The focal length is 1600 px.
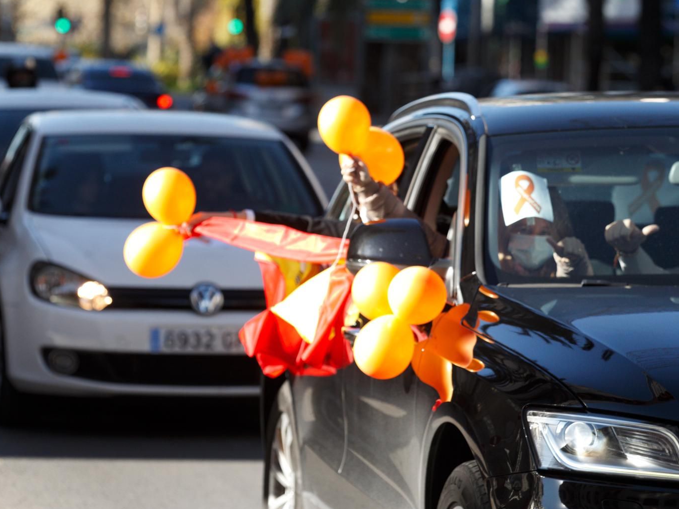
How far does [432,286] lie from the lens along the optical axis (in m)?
3.88

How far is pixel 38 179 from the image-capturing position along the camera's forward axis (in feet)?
28.9

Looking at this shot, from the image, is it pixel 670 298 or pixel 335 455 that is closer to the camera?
pixel 670 298

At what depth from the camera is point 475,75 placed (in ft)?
131

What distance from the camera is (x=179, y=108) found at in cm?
4992

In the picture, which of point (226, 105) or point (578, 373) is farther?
point (226, 105)

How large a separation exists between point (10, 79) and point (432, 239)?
18900mm

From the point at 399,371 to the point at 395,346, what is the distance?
10 centimetres

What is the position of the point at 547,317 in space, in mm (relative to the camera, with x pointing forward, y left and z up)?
(3890, -507, -153)

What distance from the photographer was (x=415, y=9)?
52.1 m

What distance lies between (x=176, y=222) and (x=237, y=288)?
260cm

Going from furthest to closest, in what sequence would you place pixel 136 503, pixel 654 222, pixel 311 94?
pixel 311 94, pixel 136 503, pixel 654 222

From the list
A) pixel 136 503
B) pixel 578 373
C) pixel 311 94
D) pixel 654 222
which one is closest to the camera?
pixel 578 373

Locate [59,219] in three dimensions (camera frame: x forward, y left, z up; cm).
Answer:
(836, 146, 18)

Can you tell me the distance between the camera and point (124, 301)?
7.67 metres

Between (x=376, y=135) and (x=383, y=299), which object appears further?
(x=376, y=135)

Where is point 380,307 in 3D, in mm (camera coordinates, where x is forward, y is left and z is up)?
(4077, -104, -136)

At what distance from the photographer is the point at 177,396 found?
25.3ft

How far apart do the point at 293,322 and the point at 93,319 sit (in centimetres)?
279

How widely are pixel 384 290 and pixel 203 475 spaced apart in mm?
3324

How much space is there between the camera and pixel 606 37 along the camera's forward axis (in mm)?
46338

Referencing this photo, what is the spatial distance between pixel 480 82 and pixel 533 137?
3452 cm

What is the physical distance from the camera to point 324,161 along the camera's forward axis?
105 feet
